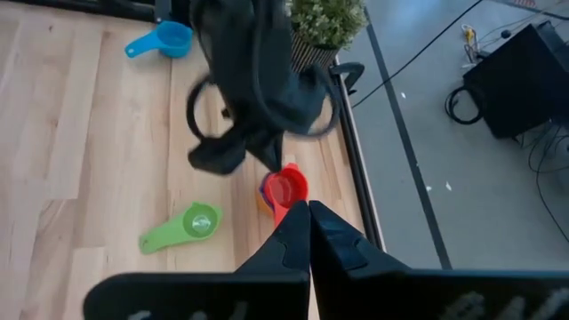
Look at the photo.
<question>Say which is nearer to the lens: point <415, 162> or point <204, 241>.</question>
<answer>point <204, 241></answer>
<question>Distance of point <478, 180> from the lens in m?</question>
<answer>about 2.09 m</answer>
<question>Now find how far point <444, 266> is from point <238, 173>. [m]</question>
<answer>about 1.66 m</answer>
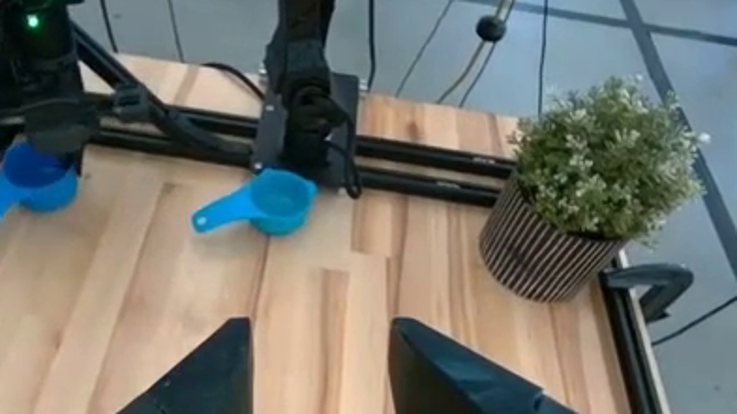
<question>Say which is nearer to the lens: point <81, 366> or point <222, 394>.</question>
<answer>point <222, 394></answer>
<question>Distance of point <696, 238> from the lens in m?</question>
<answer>about 2.22 m</answer>
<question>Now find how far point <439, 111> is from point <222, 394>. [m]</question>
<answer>about 0.85 m</answer>
